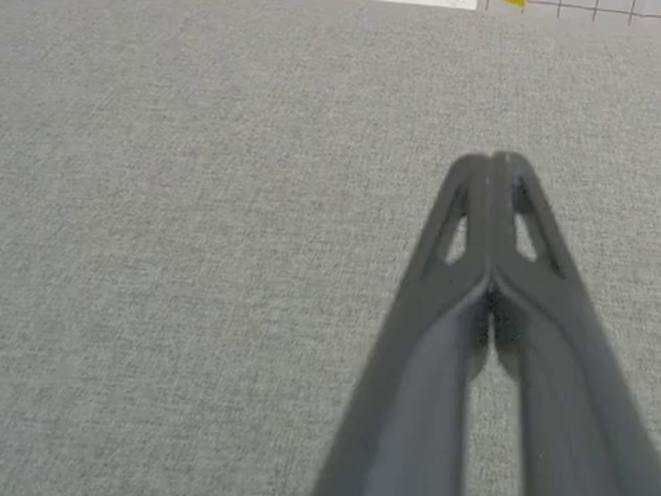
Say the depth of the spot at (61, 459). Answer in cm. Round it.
21cm
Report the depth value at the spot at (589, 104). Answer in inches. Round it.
12in
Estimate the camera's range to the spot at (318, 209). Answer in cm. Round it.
27cm
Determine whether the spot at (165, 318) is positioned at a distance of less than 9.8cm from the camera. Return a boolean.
false
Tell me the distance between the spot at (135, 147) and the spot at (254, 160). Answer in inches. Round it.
2in
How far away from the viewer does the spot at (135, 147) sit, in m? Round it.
0.30m
